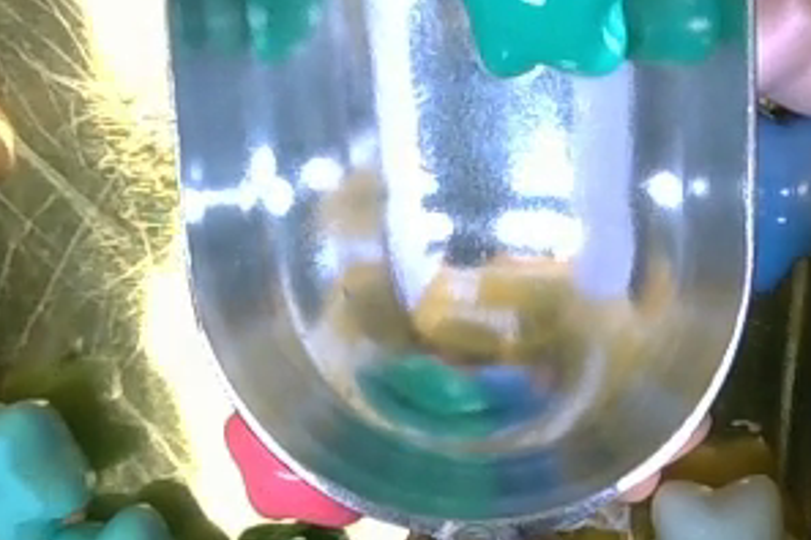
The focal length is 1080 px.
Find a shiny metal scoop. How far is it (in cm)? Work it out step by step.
Position in the image: (471, 279)
Endpoints: (181, 145), (749, 145)
Span in the image = 749 - 181 = 568 px
Real span ≈ 5.9 cm
Distance from the camera = focal length · real span / span in the image = 1080 · 5.9 / 568 = 11.2 cm
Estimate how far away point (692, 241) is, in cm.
11.6
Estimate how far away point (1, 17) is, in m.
0.143
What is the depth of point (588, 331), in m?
0.118
